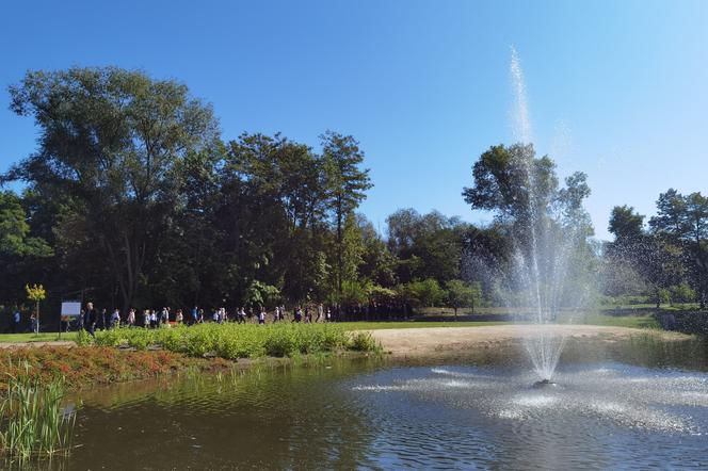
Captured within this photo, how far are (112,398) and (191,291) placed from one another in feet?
103

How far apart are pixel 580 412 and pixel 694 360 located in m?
14.9

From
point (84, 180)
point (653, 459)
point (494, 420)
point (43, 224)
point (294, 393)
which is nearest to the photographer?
point (653, 459)

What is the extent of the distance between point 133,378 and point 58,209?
61429mm

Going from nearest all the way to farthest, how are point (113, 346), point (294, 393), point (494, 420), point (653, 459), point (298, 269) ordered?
point (653, 459)
point (494, 420)
point (294, 393)
point (113, 346)
point (298, 269)

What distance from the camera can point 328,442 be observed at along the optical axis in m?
11.5

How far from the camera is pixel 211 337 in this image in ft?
84.0

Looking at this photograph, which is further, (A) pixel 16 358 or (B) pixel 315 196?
(B) pixel 315 196

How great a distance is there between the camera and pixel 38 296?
3356 cm

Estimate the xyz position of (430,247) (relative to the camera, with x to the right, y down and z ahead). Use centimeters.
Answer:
(1057, 170, 7456)

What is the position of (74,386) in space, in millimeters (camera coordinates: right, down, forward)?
(-10015, 5399, 19250)

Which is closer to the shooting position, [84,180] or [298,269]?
[84,180]

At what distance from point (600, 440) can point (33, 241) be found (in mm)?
67731

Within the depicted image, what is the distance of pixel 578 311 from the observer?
56.2 m

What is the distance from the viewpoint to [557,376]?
20.6 m

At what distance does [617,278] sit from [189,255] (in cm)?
4718

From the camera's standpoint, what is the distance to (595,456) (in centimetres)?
1009

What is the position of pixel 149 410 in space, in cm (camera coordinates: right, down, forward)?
(-576, 495, 1519)

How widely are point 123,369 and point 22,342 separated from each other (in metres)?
9.63

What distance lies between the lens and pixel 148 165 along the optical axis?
149ft

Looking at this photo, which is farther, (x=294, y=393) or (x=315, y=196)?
(x=315, y=196)

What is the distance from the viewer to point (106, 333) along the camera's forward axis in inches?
1012

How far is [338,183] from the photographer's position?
2133 inches
